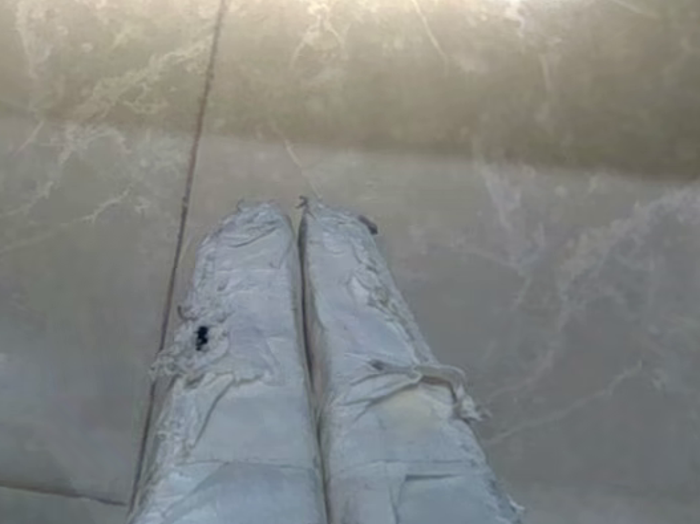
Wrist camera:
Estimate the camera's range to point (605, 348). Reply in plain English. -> Point (605, 348) is at a depth of 0.70 m.
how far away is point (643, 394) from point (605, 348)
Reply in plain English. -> As the crow flies, point (605, 348) to point (643, 394) is 0.04 m.
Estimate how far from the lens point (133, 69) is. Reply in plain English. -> The scene depth at point (133, 69) is 0.76 m.
